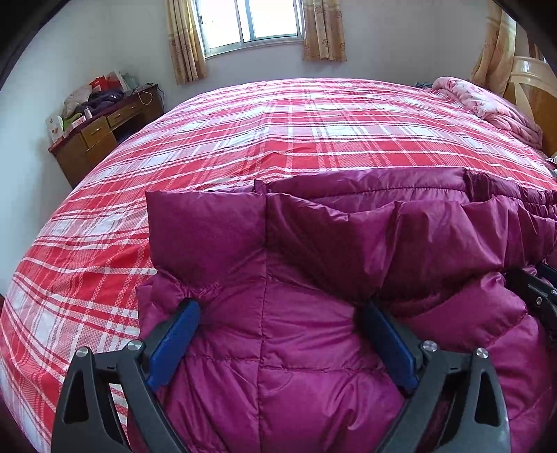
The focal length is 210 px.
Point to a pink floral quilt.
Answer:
(487, 105)

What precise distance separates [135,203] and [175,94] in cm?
219.5

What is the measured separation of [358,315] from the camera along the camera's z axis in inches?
4.02

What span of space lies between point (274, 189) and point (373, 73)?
2061mm

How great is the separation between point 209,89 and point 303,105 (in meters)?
1.815

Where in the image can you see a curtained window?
(250, 24)

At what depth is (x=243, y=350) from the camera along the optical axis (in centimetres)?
9.0

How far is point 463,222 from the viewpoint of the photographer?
0.080m

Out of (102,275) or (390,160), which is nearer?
(102,275)

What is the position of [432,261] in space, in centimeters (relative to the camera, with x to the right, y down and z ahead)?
(7.4, 1.1, 8.5)

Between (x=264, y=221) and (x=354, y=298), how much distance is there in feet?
0.207

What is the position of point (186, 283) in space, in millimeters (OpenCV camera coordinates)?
(-54, 25, 112)

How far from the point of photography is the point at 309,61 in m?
1.379

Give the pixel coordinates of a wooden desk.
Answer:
(97, 139)

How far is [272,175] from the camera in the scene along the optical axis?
220 mm

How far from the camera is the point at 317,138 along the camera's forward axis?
0.911 feet

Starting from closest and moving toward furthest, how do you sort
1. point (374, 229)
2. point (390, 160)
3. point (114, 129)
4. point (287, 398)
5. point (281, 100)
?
point (287, 398) < point (374, 229) < point (390, 160) < point (281, 100) < point (114, 129)

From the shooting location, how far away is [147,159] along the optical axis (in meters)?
0.333

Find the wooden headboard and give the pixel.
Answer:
(528, 90)

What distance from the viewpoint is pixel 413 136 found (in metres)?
0.271

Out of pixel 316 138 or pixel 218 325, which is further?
pixel 316 138
